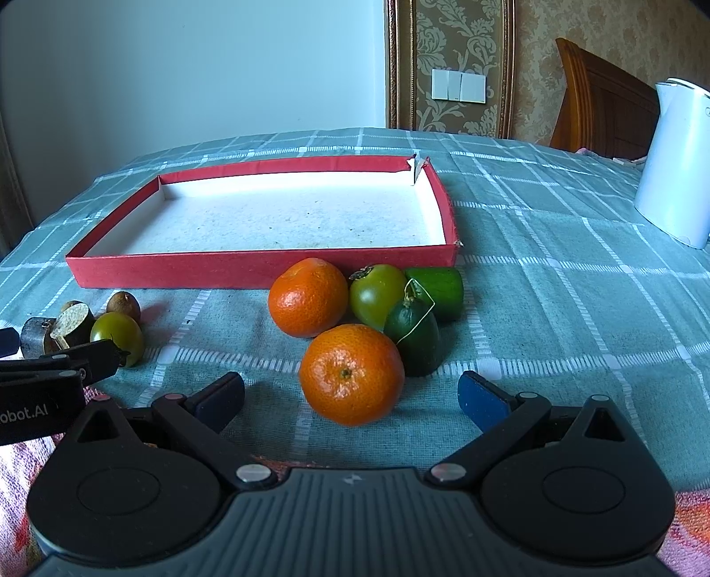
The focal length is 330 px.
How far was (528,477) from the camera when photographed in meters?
0.050

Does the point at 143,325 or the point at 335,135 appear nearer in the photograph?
the point at 143,325

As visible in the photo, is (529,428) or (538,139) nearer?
(529,428)

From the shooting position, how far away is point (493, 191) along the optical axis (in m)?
0.357

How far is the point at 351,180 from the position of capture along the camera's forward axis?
1.162 ft

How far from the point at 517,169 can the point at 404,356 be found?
0.429 meters

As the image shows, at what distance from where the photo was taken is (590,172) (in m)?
0.484

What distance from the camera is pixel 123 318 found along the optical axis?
0.528ft

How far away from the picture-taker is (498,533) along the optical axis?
3.9 centimetres

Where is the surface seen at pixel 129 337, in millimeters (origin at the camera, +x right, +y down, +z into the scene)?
(-128, 24, 159)

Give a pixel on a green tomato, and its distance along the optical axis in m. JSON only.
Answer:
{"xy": [377, 295], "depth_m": 0.174}

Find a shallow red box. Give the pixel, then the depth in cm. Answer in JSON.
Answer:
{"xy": [187, 269], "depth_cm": 21.0}

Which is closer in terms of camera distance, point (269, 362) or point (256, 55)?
point (269, 362)

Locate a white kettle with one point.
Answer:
(677, 164)

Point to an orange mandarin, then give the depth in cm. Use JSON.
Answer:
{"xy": [352, 373], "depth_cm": 12.6}

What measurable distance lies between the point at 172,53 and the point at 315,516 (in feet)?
3.347

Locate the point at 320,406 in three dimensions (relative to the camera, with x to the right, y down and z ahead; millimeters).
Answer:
(-13, 45, 131)

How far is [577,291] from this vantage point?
0.692 ft

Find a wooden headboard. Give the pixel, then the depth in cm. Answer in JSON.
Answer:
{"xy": [599, 111], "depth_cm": 78.5}

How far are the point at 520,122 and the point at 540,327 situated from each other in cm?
104.1

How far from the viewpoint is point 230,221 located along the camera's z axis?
11.81 inches

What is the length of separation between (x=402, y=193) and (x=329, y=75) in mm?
660
